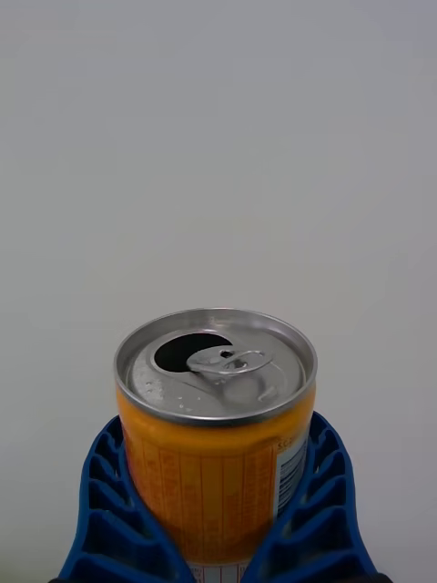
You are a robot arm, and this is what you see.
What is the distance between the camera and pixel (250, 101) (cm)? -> 24
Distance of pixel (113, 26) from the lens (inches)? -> 10
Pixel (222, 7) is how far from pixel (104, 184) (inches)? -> 6
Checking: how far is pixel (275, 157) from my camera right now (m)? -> 0.24
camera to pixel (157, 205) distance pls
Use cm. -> 25
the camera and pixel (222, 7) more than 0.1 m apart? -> yes
